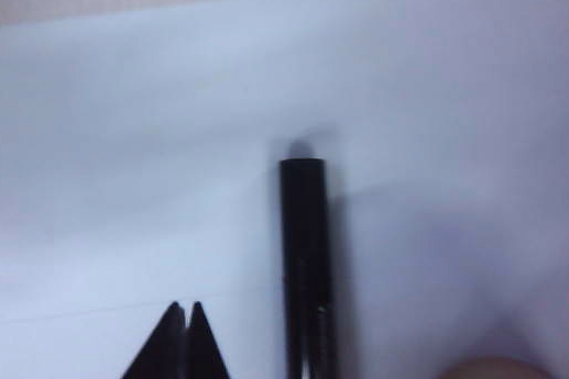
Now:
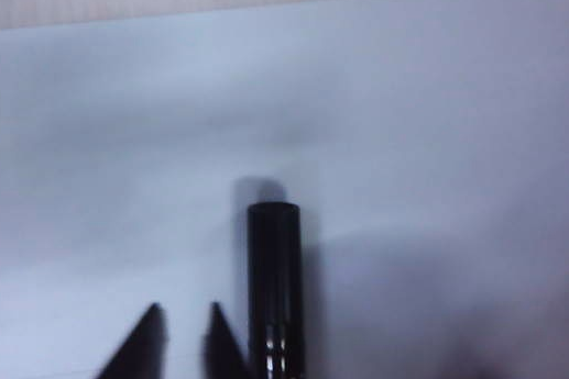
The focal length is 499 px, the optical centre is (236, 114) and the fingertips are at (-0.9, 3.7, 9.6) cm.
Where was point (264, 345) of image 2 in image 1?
[296, 278]
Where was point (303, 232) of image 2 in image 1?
[329, 184]
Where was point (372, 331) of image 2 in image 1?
[396, 273]
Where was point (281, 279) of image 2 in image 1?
[309, 220]
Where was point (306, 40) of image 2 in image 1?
[329, 17]
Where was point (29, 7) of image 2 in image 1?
out of view
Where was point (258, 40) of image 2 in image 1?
[287, 19]
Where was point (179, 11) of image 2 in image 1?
out of view
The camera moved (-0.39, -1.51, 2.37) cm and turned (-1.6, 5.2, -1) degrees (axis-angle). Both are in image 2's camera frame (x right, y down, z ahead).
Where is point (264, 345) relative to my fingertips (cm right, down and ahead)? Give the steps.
In image 1: (296, 278)
Lens distortion: small
Without the rotation = (296, 278) rotated by (1.6, -5.2, 1) degrees = (247, 262)
Disparity in y = 262 - 345 = -83 px
Pixels from centre = 262 - 114 = 148 px
Depth = (focal length · move down - pixels from centre · move ahead) / disparity = (499 · (-1.51) - 148 · 2.37) / (-83) = (-753.49 - 350.76) / (-83) = -1104.25 / (-83) = 13.3 cm
Right of the camera = (x - centre x) · depth / focal length = (264 - 236) · 13.3 / 499 = 0.7 cm
Down from the camera = (y - centre y) · depth / focal length = (345 - 114) · 13.3 / 499 = 6.2 cm
Offset = (right, down, depth) - fingertips = (0.7, 6.2, 13.3) - (-0.9, 3.7, 9.6) = (1.6, 2.5, 3.7) cm
Would closing now pinch that exact spot? no
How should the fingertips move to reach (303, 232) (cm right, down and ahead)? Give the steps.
In image 1: (329, 184)
Lens distortion: small
Without the rotation = (329, 184) rotated by (1.6, -5.2, 1) degrees = (281, 170)
Disparity in y = 170 - 232 = -62 px
Pixels from centre = 170 - 114 = 56 px
Depth = (focal length · move down - pixels from centre · move ahead) / disparity = (499 · (-1.51) - 56 · 2.37) / (-62) = (-753.49 - 132.72) / (-62) = -886.21 / (-62) = 14.3 cm
Right of the camera = (x - centre x) · depth / focal length = (303 - 236) · 14.3 / 499 = 1.9 cm
Down from the camera = (y - centre y) · depth / focal length = (232 - 114) · 14.3 / 499 = 3.4 cm
Offset = (right, down, depth) - fingertips = (1.9, 3.4, 14.3) - (-0.9, 3.7, 9.6) = (2.8, -0.3, 4.7) cm
Would closing now pinch that exact spot? no
